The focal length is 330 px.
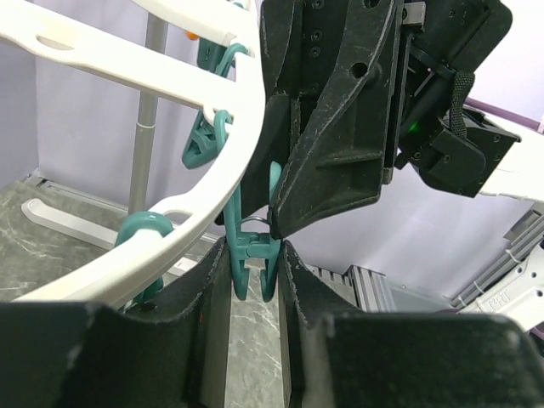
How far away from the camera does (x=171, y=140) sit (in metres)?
0.628

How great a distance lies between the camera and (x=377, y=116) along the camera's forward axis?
0.513 ft

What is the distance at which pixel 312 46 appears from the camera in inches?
6.76

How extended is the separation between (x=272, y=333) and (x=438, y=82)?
0.464 m

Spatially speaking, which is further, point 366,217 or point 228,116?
point 366,217

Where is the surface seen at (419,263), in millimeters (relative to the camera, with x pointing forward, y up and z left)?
(779, -134, -350)

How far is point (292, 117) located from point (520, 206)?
71.3cm

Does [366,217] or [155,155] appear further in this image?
[366,217]

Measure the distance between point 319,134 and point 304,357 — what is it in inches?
3.70

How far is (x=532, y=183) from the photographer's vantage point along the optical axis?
0.275m

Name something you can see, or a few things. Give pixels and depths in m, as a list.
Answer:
- teal peg (252, 251): 0.134 m

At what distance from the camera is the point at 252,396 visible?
18.40 inches

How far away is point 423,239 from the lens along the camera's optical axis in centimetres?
73.8

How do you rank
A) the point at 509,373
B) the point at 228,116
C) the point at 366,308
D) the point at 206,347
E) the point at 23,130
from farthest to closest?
1. the point at 366,308
2. the point at 23,130
3. the point at 228,116
4. the point at 206,347
5. the point at 509,373

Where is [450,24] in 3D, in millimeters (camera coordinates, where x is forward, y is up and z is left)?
(202, 112, -110)

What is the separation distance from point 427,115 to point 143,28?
47.0 centimetres

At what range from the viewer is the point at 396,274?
804 millimetres

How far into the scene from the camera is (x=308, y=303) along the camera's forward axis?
0.259 feet
